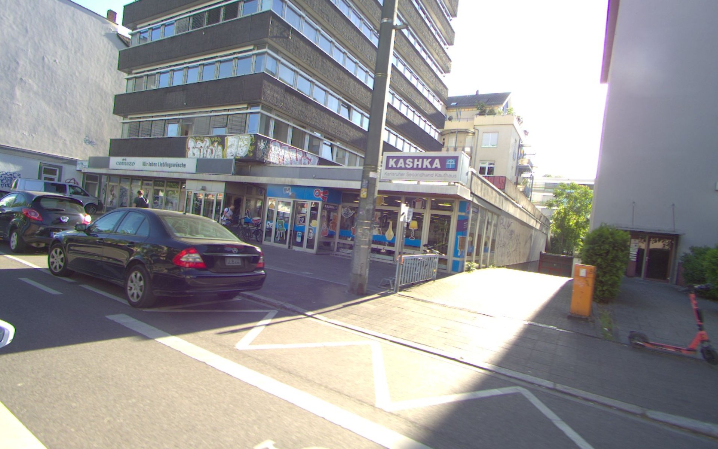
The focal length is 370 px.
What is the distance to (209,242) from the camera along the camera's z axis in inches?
237

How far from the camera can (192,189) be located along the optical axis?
20024mm

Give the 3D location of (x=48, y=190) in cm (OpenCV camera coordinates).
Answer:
(-1982, -268, 2339)

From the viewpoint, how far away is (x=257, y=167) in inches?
763

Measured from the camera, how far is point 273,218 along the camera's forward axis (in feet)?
57.4

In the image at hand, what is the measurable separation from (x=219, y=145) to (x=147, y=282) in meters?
16.3

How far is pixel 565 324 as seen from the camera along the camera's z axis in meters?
8.03

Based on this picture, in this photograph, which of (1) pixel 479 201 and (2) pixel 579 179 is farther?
(2) pixel 579 179

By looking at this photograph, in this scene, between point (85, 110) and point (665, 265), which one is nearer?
point (665, 265)

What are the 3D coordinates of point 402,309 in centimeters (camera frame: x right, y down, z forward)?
(90, 155, 787)

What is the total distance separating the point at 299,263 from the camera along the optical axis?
44.1 ft

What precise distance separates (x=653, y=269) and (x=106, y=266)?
2483 cm

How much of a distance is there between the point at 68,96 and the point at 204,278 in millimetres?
33668

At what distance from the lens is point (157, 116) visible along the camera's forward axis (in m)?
23.8

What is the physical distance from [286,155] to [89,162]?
16267mm

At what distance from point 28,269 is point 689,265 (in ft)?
70.9

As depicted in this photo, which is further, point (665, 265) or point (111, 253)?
point (665, 265)

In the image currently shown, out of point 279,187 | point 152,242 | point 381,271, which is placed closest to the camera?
point 152,242

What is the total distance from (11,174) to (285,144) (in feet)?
69.0

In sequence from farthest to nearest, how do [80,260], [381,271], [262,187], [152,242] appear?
[262,187] → [381,271] → [80,260] → [152,242]

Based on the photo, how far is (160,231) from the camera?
225 inches

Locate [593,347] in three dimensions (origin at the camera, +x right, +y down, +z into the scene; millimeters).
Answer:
(4079, 1904, 6464)

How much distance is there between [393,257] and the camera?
17.5 metres
